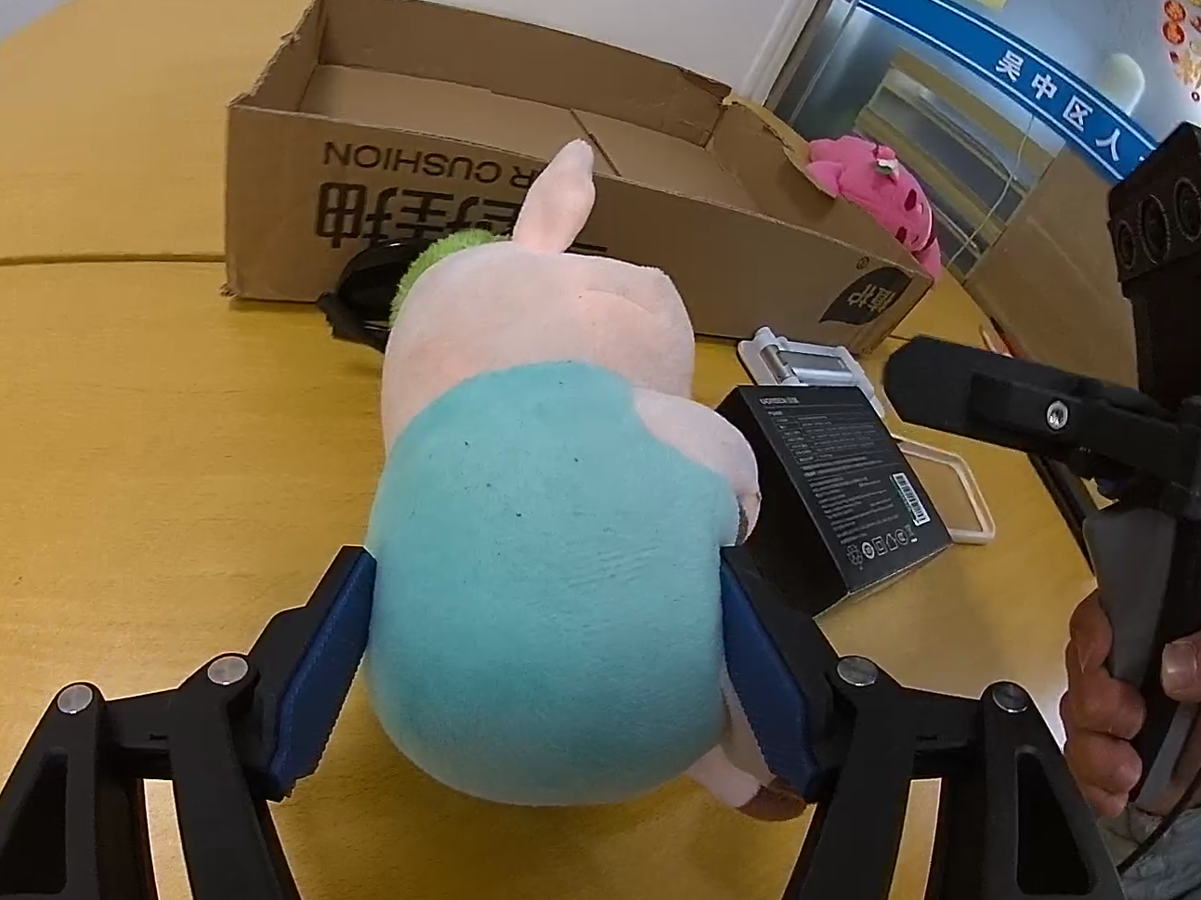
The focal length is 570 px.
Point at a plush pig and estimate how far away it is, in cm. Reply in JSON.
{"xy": [559, 499], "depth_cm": 9.6}
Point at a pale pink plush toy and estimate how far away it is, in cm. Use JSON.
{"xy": [849, 167], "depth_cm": 62.3}
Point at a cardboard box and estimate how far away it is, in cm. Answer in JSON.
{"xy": [714, 214], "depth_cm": 23.1}
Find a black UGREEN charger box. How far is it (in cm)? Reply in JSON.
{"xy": [849, 515], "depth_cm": 19.2}
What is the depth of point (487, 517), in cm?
9.5
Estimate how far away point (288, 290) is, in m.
0.204
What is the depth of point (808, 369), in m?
0.291
